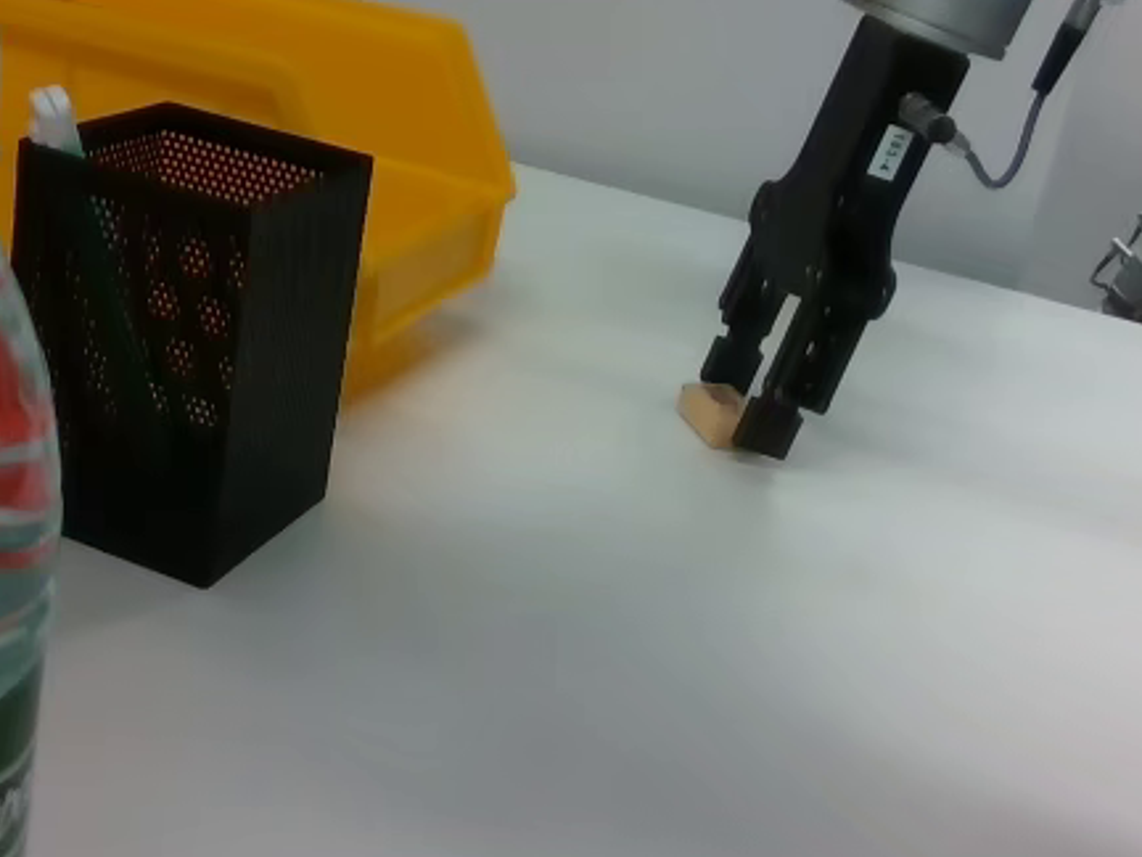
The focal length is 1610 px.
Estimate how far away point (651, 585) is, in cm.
47.3
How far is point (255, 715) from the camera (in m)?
0.38
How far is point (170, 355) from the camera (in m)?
0.42
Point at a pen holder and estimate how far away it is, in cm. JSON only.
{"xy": [186, 257], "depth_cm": 40.9}
